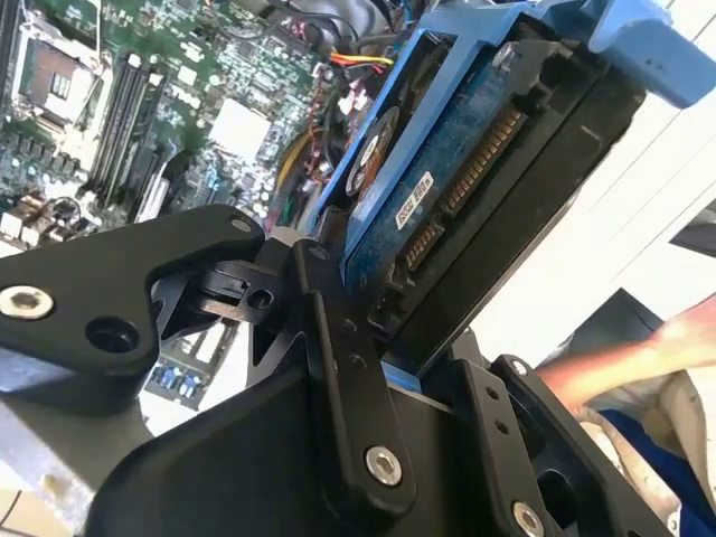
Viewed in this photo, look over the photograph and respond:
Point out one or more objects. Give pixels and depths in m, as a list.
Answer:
- blue-framed disk [448,201]: 0.097 m

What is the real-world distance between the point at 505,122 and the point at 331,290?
0.05m

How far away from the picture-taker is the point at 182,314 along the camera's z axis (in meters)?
0.10

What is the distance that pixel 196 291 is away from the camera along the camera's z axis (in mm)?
99

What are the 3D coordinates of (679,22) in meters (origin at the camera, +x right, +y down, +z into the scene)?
(0.269, -0.209, 0.368)

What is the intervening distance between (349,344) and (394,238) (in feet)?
0.11

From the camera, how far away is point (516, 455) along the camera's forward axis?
0.260 ft

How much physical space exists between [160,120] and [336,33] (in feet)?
0.59

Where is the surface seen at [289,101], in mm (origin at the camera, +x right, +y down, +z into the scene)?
(-63, -156, 400)

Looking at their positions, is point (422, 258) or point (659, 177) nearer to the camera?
point (422, 258)

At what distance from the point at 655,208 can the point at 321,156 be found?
0.37m

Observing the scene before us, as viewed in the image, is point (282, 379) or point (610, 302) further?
point (610, 302)

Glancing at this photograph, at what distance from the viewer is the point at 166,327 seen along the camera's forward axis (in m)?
0.09

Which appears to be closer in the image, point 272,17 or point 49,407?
point 49,407

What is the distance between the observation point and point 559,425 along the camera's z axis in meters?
0.10

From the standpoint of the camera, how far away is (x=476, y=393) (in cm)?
9.1

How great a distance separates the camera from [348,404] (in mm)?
70

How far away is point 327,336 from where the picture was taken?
0.08 meters
